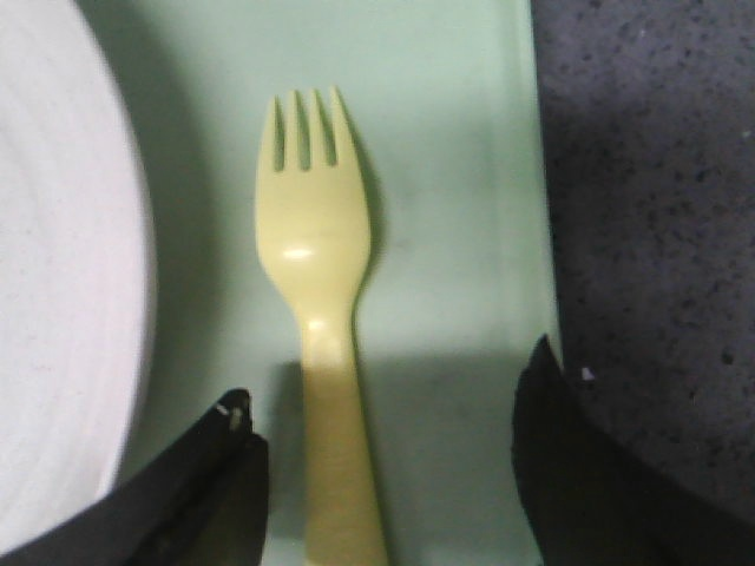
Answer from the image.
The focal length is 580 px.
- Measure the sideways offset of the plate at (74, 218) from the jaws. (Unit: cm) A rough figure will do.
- Probably 8 cm to the left.
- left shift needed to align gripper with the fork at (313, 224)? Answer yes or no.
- yes
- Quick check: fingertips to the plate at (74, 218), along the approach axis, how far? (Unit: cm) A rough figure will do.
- Still 4 cm.
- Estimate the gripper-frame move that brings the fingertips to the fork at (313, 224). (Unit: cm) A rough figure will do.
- Move the gripper 2 cm to the left, 3 cm up and 3 cm forward.
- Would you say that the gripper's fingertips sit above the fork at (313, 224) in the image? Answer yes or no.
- No.
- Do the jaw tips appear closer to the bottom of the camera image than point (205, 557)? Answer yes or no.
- No.
